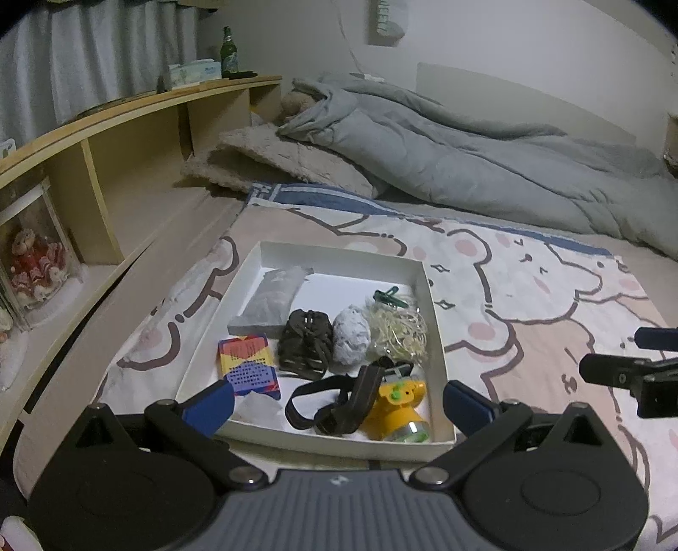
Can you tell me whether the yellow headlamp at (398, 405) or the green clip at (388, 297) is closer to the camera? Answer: The yellow headlamp
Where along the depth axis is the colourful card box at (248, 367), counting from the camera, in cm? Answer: 34.4 cm
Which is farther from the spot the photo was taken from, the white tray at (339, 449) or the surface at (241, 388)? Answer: The surface at (241, 388)
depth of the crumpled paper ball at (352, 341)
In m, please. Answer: 0.359 m
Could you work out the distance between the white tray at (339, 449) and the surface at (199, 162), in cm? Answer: 78.2 cm
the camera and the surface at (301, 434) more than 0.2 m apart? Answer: Yes
